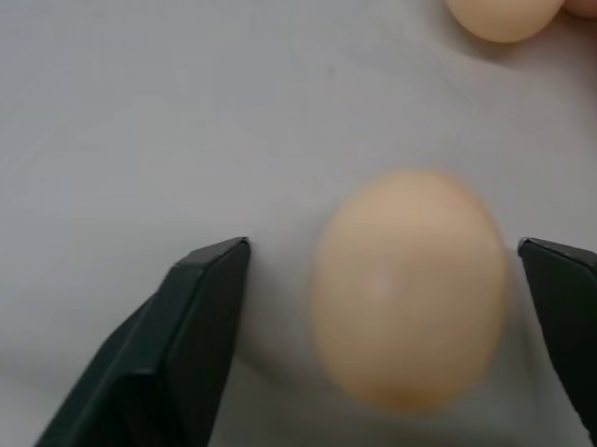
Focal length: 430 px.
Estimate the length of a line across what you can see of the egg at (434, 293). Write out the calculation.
True span ≈ 4.1 cm
Endpoints: (312, 274), (508, 306)
Apparent span = √((508 - 312)² + (306 - 274)²) = 199 px
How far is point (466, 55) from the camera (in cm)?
13.4
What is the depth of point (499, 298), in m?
0.084
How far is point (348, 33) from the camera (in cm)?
13.3
